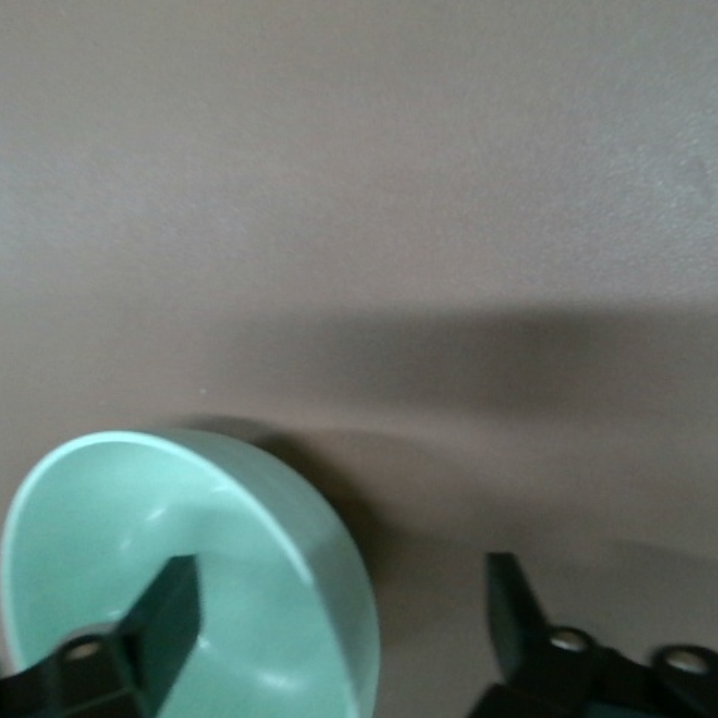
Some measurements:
From the tips of the fingers, how far forward along the approach axis is the green bowl @ 108,516?
=> Roughly 5.1 cm.
Estimate the left/right move needed to align the gripper with the green bowl @ 108,516.
=> Something like 9.0 cm left.
